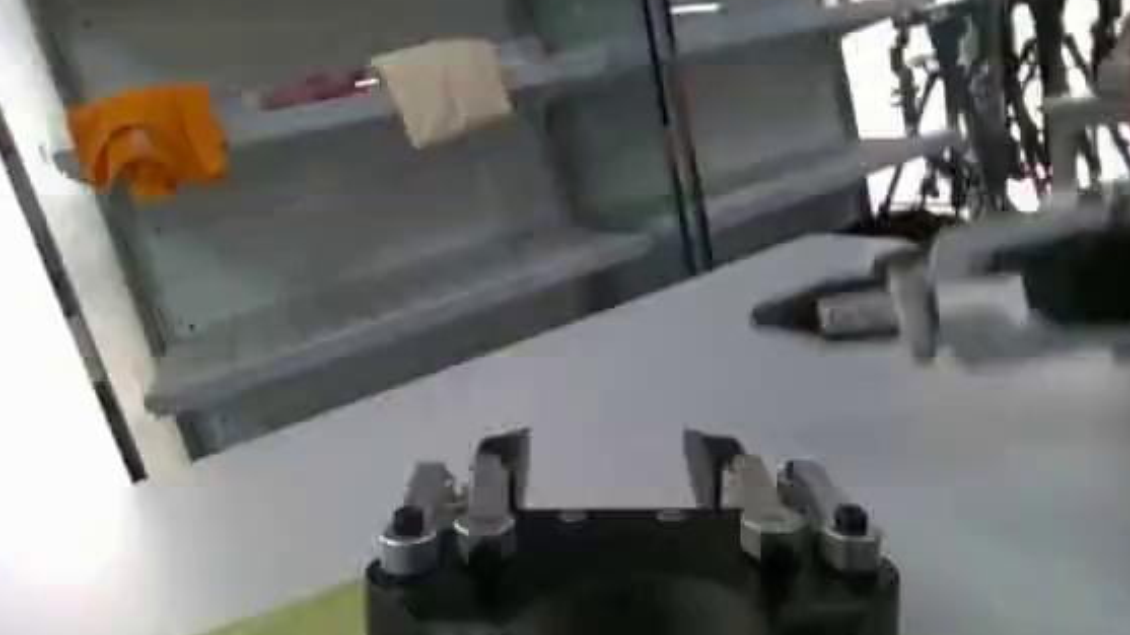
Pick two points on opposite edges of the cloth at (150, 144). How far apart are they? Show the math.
Physical size: about 14.8 cm
Edge pixels: (135, 92), (165, 195)
Size in the image = sqrt((165 - 135)^2 + (195 - 92)^2) = 107 px
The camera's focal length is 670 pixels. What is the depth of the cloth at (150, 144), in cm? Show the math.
Distance from the camera = focal length * physical size / size in the image = 670 * 14.8 / 107 = 92.7 cm
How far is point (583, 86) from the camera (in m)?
1.459
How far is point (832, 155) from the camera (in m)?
1.843
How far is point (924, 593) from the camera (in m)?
0.248
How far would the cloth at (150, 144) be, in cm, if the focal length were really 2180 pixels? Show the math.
Distance from the camera = focal length * physical size / size in the image = 2180 * 14.8 / 107 = 301.5 cm
